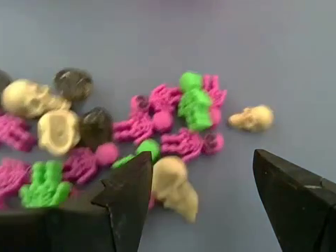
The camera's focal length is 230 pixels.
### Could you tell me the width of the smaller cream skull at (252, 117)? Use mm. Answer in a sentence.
To grasp the smaller cream skull at (252, 117), the gripper must open about 15 millimetres.

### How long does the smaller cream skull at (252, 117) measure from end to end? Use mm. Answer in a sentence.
At its longest, the smaller cream skull at (252, 117) measures roughly 27 millimetres.

